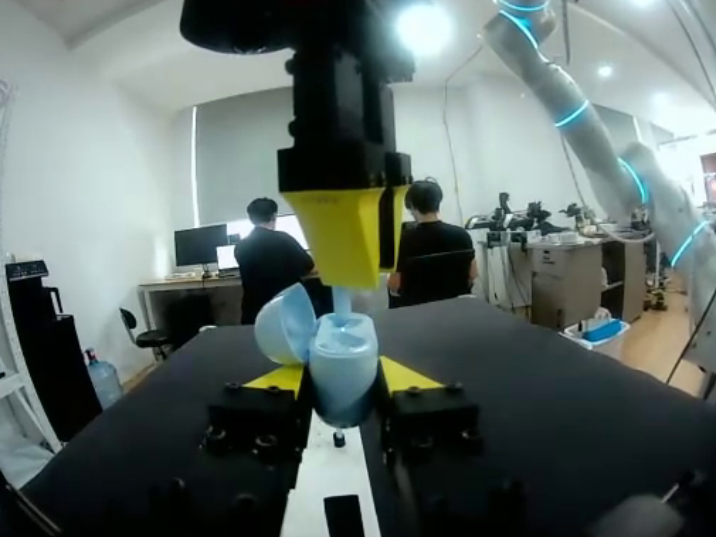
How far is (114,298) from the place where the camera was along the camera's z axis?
1.64 meters

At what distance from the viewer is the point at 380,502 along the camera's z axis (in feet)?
0.54

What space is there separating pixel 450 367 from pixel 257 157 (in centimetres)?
270.9

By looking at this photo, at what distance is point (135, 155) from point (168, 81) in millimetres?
714

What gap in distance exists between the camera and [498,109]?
2608 millimetres

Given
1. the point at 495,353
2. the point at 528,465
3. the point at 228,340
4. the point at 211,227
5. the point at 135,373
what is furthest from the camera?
the point at 211,227

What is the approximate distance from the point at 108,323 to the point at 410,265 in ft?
6.80

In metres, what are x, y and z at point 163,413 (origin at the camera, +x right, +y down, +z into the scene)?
(-0.239, 0.188, 0.285)

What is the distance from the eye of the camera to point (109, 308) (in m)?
1.59

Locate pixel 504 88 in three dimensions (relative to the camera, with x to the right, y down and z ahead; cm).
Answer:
(165.9, -194.9, 257.6)

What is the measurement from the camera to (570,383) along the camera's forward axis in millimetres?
261

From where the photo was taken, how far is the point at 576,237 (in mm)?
1418

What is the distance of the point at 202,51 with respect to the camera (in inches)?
62.93

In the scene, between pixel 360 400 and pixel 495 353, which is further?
pixel 495 353

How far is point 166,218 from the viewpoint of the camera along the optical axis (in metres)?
2.40

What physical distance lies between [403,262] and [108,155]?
2.28m

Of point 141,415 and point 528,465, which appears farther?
point 141,415

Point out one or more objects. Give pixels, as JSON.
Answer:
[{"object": "small pale-blue earbud", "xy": [340, 303]}]
